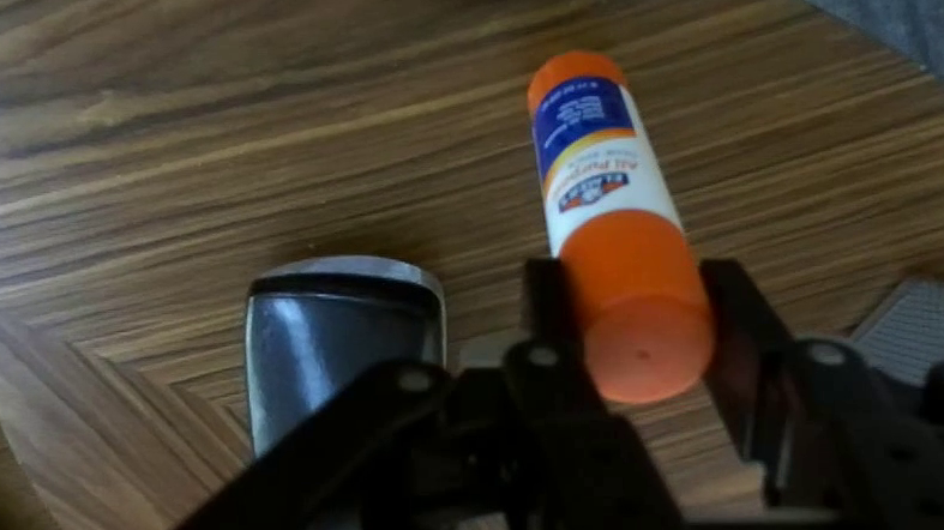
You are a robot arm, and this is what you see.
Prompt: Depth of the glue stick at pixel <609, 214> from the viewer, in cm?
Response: 16.8 cm

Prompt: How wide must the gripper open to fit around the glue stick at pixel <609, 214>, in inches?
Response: 1.0 in

